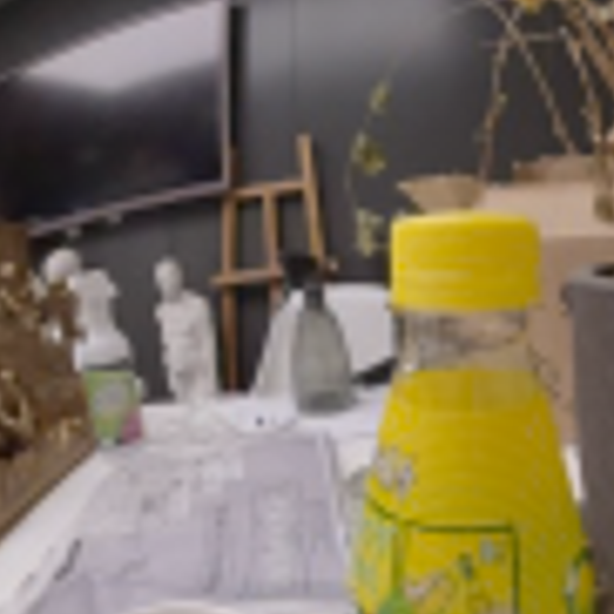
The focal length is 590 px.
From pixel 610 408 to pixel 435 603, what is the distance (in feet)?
0.566

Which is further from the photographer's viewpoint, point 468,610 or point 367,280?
point 367,280

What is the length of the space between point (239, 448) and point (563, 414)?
354 mm

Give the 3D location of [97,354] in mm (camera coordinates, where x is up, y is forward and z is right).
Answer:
(-46, 695, -261)

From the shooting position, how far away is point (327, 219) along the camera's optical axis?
7.863 feet

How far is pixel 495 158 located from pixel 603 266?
2043 mm

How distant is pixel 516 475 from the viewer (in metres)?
0.095

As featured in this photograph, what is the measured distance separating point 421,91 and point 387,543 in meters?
2.369

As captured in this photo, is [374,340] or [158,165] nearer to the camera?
[374,340]

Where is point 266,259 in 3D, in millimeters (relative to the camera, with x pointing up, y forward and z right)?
(202, 2490, -176)

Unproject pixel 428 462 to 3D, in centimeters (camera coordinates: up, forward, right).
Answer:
(-2.7, 9.9, 2.1)

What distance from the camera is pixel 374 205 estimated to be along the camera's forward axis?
2.348 m

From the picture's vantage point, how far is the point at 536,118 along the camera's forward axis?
2.147 m

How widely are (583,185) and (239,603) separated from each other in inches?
20.65

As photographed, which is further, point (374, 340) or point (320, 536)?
point (374, 340)

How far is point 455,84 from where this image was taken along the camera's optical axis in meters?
2.213

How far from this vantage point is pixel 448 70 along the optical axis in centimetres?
221.3

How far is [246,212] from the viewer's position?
2496mm

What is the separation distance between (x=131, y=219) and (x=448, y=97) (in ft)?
4.795

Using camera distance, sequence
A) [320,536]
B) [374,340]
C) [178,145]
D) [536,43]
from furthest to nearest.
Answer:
1. [178,145]
2. [536,43]
3. [374,340]
4. [320,536]

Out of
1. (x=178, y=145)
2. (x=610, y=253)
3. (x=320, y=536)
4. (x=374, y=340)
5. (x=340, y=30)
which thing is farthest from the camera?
(x=178, y=145)

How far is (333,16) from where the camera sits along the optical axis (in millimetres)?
2298

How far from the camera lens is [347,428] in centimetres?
70.2
